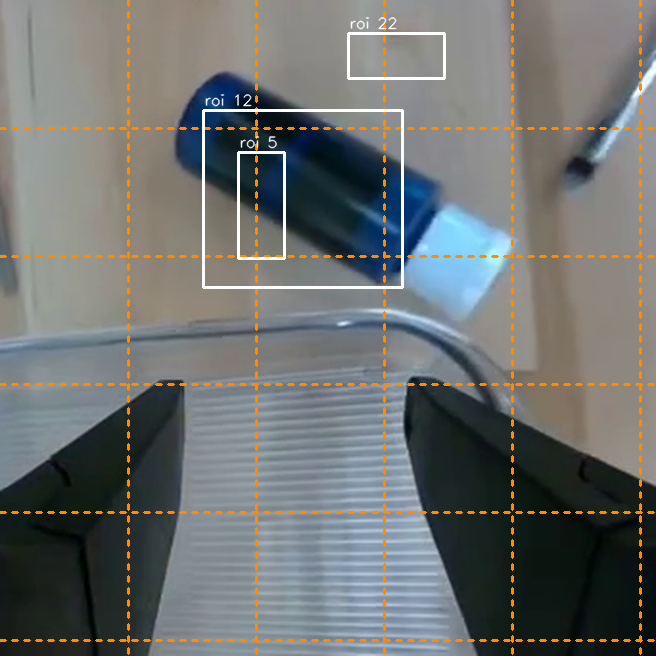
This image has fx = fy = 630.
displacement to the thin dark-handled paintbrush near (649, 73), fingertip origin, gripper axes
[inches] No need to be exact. right by 4, up by 2 and forward by 4
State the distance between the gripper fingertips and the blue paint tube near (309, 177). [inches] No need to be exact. 3
